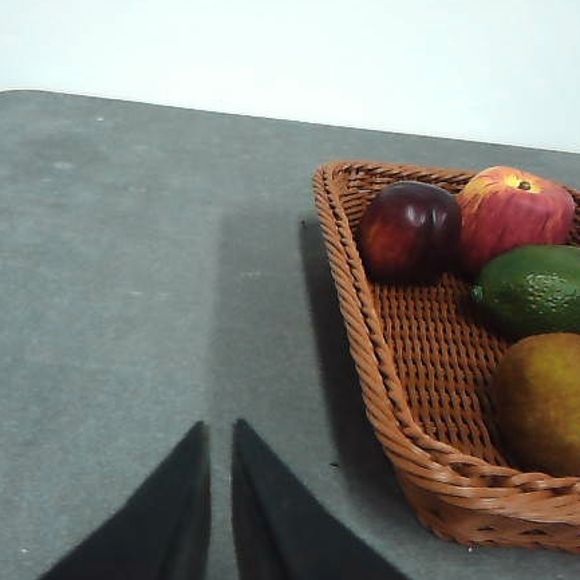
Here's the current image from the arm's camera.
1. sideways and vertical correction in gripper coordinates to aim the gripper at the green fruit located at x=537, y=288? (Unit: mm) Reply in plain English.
The alignment correction needed for the green fruit located at x=537, y=288 in the gripper's own frame is 171mm right and 43mm down.
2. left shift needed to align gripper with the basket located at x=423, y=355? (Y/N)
N.
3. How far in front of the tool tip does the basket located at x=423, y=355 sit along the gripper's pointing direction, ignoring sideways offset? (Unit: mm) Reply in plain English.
Ignoring sideways offset, the basket located at x=423, y=355 is ahead of the fingertips along the tool axis by 200mm.
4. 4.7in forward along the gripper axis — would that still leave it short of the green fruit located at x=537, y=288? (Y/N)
Y.
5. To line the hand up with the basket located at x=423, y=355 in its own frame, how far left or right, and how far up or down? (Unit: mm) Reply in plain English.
In the gripper frame, pointing the fingers straight at the basket located at x=423, y=355 calls for a shift of 111mm right and 80mm down.
